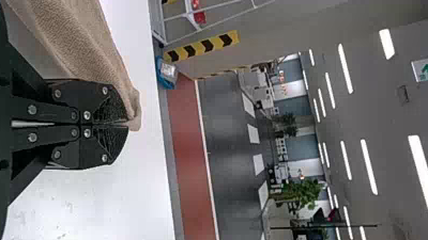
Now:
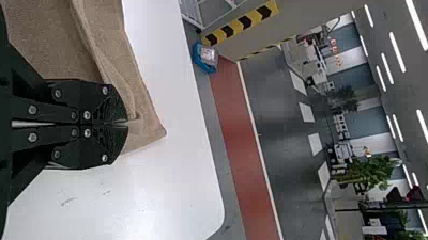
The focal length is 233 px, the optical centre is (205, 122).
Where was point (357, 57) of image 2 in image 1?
[300, 88]
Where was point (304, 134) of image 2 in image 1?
[249, 154]
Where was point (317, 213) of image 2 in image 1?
[254, 230]
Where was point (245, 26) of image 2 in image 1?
[207, 49]
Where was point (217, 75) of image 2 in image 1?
[175, 91]
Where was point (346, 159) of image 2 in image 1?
[283, 180]
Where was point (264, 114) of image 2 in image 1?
[216, 133]
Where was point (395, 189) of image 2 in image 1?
[320, 209]
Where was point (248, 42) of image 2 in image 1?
[208, 64]
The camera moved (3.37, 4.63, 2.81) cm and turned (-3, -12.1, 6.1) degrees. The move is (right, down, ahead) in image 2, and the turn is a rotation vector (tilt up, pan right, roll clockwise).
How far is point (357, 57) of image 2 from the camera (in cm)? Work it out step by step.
In image 1: (300, 88)
Lens distortion: small
With the camera's turn undone = (300, 88) rotated by (3, 12.1, -6.1) degrees = (360, 56)
Disparity in x = 360 - 357 = 3 px, too small to triangulate
Depth by eye ≈ 1249.8 cm
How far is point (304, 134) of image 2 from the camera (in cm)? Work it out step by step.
In image 1: (249, 154)
Lens distortion: small
With the camera's turn undone = (249, 154) rotated by (3, 12.1, -6.1) degrees = (305, 135)
Disparity in x = 305 - 304 = 1 px, too small to triangulate
Depth by eye ≈ 570.3 cm
